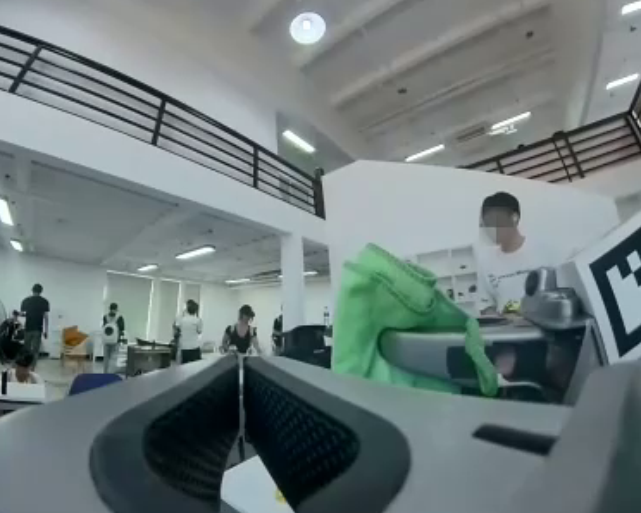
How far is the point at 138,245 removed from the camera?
13.142 feet

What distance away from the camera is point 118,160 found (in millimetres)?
1670

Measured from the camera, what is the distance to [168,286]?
19.114ft

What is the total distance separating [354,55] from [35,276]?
27.719 ft

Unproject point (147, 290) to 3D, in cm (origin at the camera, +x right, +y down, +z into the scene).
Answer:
(-439.4, 98.1, 571.0)

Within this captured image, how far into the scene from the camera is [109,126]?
1766 millimetres

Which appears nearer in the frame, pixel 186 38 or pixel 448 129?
pixel 186 38

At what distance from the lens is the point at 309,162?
6.688 m

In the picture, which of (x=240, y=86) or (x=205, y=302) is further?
(x=205, y=302)

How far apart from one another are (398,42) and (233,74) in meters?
3.357

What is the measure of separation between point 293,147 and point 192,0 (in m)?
3.980

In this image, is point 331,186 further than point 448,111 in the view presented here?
No

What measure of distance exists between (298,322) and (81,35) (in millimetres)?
4464

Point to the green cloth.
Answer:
[404, 319]

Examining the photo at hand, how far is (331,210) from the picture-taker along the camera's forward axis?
4447mm

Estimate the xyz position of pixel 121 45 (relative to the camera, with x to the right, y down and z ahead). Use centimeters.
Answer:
(-215.3, -253.6, 185.6)

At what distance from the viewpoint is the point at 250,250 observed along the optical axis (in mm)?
5054

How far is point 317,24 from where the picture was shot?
2899mm
